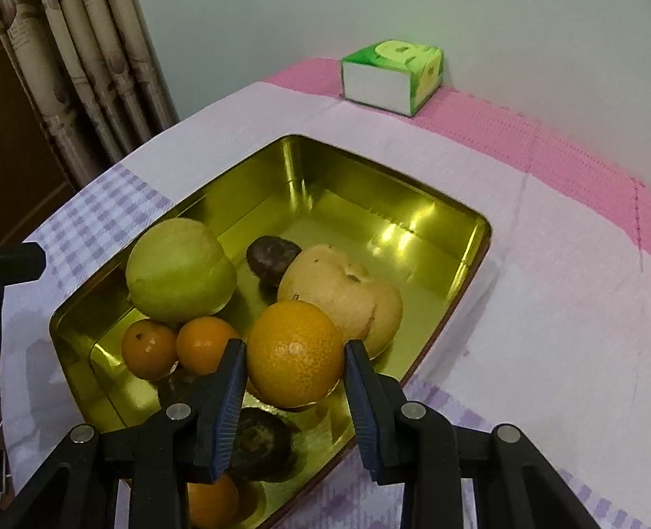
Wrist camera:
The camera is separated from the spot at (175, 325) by 17.8 cm.
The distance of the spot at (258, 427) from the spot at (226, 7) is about 75.6 cm.
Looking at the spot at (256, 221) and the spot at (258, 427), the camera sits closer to the spot at (258, 427).
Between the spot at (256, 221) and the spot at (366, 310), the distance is 14.4 cm.
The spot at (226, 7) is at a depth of 52.2 cm.
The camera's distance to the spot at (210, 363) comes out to 16.0 cm.
